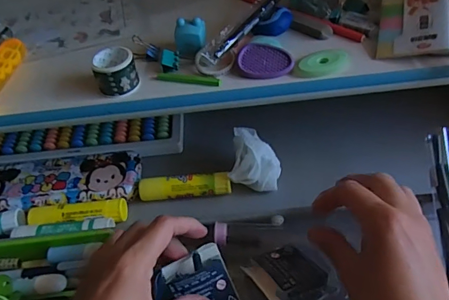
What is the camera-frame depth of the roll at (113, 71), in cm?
37.2
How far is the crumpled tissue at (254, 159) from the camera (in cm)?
42.1
